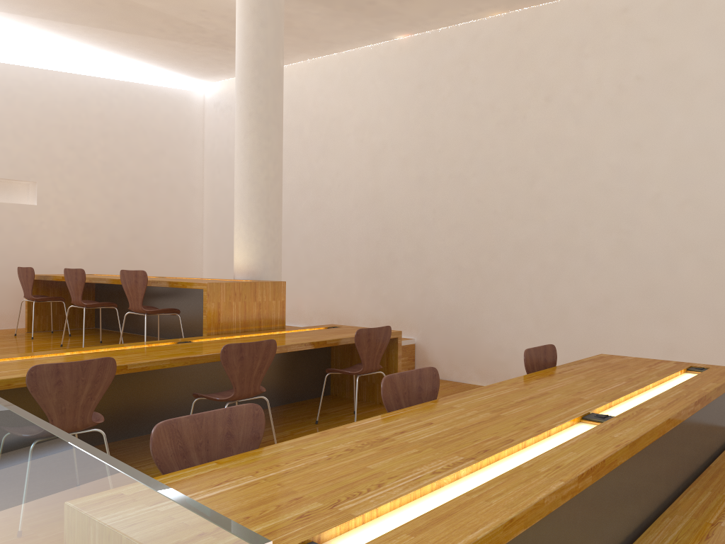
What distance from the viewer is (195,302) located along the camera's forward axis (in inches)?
230

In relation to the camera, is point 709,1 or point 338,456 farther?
point 709,1

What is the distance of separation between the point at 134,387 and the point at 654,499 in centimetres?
310

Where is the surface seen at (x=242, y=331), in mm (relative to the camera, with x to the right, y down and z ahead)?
(-907, 447, 4745)

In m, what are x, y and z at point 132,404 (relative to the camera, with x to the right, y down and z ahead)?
(-1.47, 0.84, 4.02)

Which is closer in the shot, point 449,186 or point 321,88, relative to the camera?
point 449,186

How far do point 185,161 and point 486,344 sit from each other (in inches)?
195

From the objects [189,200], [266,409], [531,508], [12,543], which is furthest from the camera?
[189,200]

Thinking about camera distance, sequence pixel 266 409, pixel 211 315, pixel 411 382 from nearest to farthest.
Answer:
pixel 411 382 → pixel 211 315 → pixel 266 409

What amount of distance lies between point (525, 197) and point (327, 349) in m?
2.22

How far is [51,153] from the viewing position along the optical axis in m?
7.21

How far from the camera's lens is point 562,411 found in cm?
226

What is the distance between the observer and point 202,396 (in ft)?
11.3

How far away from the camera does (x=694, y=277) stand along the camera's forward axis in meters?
4.73

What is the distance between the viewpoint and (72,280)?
538cm

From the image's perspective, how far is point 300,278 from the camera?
7.52m

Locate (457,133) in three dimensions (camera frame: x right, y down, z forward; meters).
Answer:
(0.92, -1.34, 6.09)

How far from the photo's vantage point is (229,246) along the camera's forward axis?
8.40 m

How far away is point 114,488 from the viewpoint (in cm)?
108

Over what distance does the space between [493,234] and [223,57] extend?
395cm

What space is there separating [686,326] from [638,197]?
1.06 metres

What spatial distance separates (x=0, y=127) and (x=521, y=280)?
5.71 metres

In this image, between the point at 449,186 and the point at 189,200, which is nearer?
the point at 449,186
